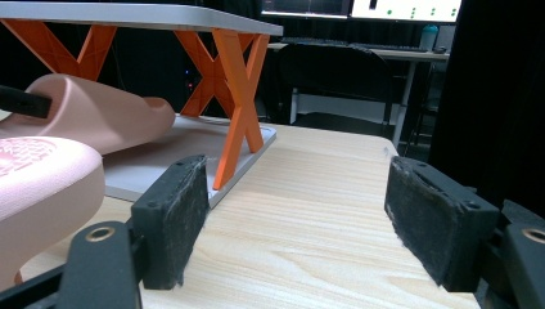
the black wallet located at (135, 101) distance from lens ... black wallet not found
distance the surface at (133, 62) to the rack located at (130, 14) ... 169.1 centimetres
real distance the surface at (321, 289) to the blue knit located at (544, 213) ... blue knit not found
